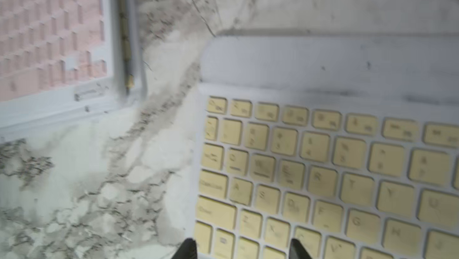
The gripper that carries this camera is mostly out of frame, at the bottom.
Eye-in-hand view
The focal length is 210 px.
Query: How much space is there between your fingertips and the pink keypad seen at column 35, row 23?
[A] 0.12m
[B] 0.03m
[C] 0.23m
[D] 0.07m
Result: [C] 0.23m
